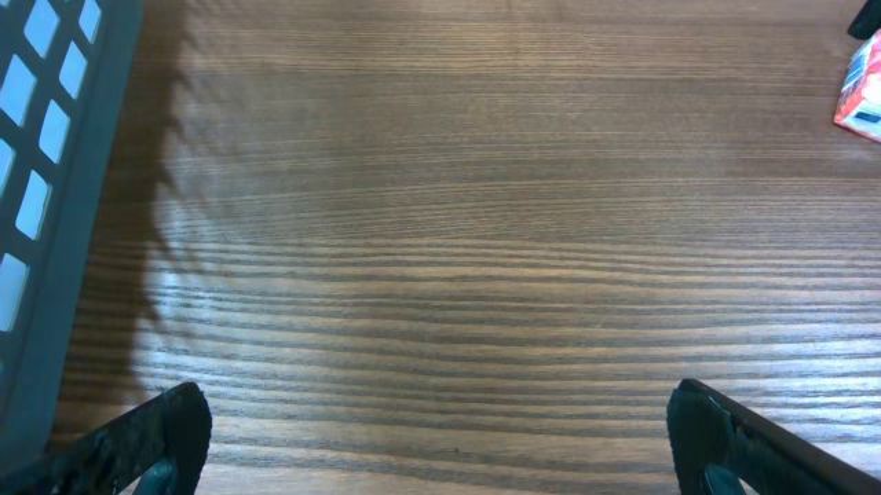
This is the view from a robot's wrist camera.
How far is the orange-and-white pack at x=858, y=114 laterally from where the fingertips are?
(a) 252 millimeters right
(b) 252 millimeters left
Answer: (a)
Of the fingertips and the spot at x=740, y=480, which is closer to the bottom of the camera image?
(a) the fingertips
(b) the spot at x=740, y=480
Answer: (b)
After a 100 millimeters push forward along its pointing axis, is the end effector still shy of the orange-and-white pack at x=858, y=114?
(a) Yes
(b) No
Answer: (a)
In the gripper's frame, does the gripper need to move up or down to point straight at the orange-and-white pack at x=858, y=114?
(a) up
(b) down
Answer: (a)
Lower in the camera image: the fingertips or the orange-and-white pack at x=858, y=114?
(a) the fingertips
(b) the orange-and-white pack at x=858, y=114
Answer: (a)
